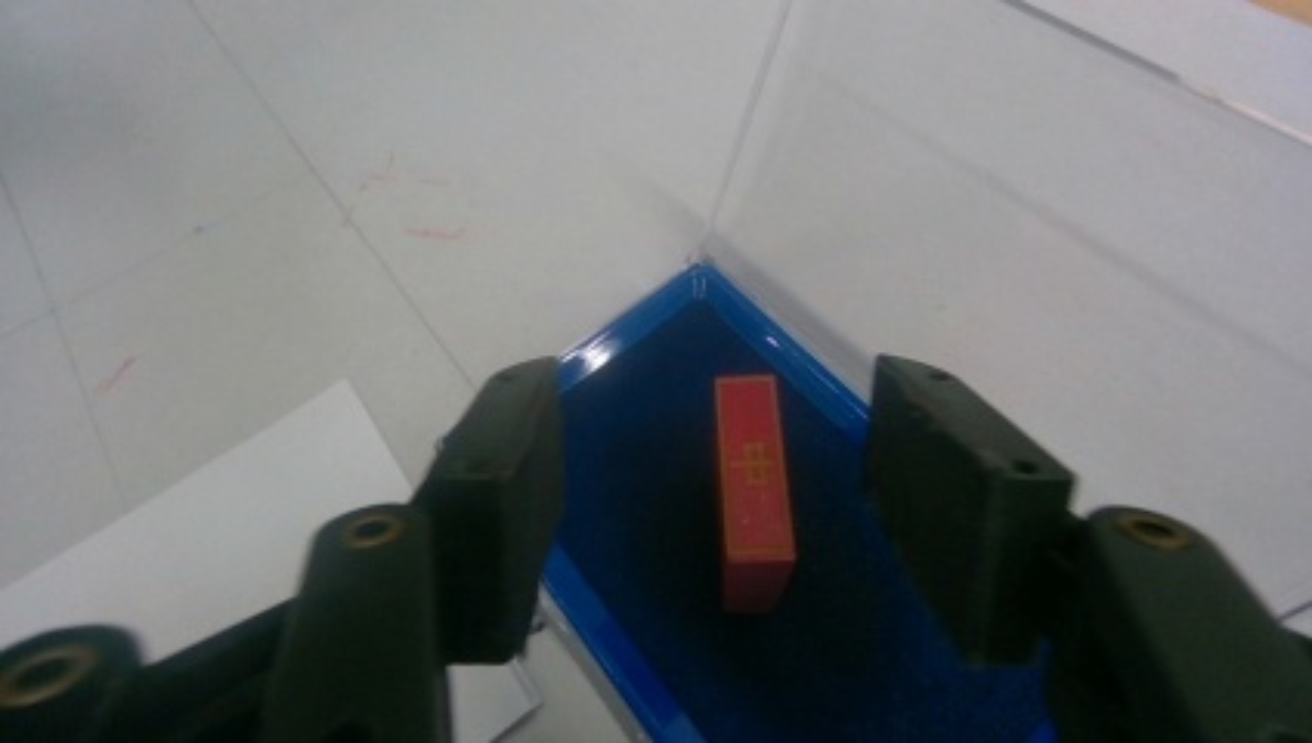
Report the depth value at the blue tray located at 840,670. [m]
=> 0.130 meters
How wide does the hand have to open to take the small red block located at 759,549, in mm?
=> 10 millimeters
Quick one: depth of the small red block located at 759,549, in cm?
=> 10.2 centimeters
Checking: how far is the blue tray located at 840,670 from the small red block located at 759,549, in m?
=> 0.046 meters
